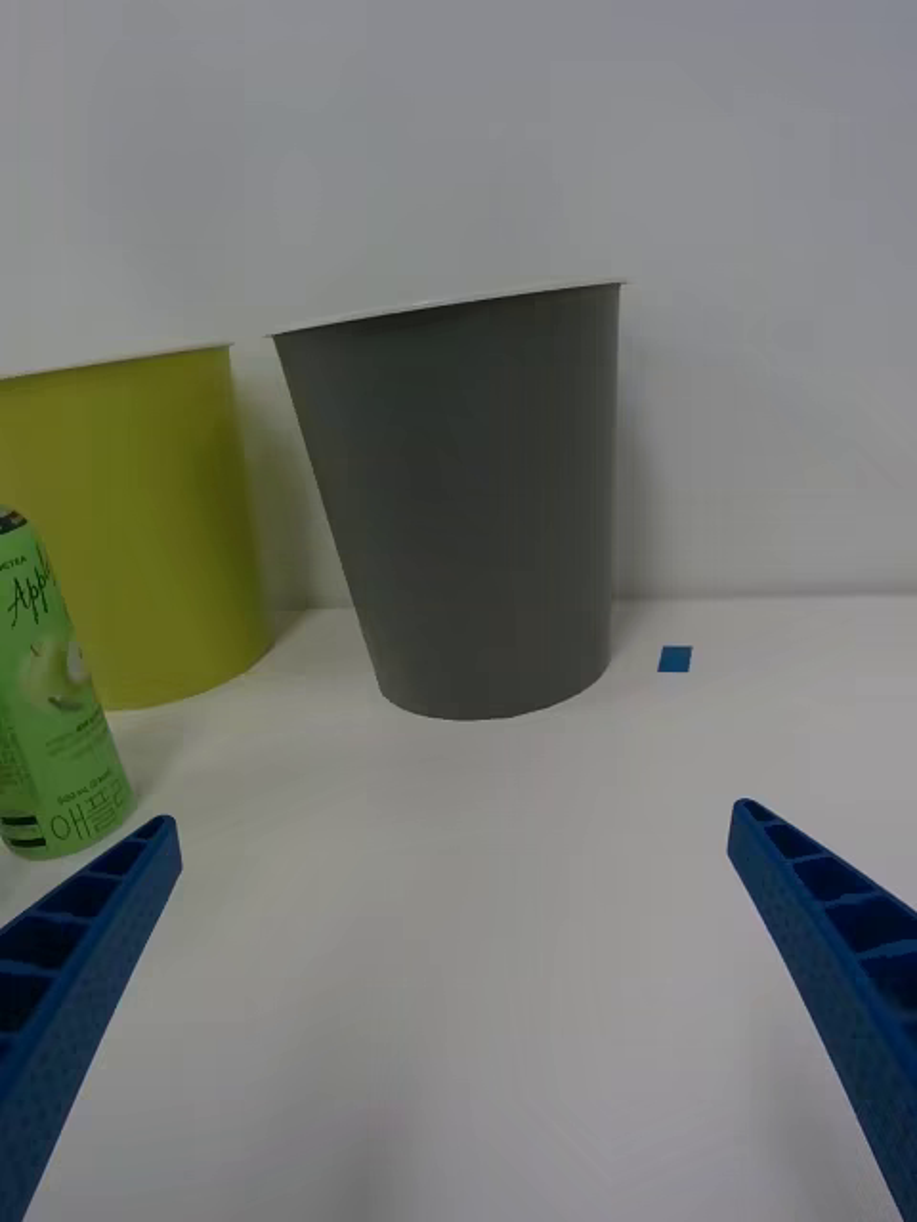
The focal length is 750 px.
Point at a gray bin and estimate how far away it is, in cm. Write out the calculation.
Pixel: (480, 514)
Edge pixels: (444, 302), (500, 718)
Size in the image = sqrt((500 - 444)^2 + (718 - 302)^2) = 420 px
Real size: about 22.9 cm
Distance from the camera = focal length * real size / size in the image = 750 * 22.9 / 420 = 40.9 cm
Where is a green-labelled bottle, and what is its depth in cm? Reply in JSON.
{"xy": [50, 697], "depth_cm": 35.1}
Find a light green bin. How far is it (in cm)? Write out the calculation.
Pixel: (146, 527)
Edge pixels: (105, 363), (158, 705)
Size in the image = sqrt((158 - 105)^2 + (705 - 363)^2) = 346 px
Real size: about 22.8 cm
Distance from the camera = focal length * real size / size in the image = 750 * 22.8 / 346 = 49.4 cm
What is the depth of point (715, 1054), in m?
0.230
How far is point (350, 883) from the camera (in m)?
0.326
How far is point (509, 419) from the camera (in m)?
0.368
